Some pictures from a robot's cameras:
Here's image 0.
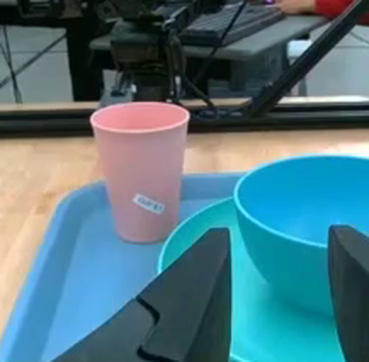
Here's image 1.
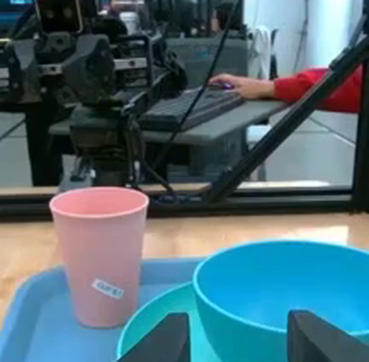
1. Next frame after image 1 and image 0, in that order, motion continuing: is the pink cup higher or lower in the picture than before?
higher
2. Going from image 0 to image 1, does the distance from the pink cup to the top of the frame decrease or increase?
increase
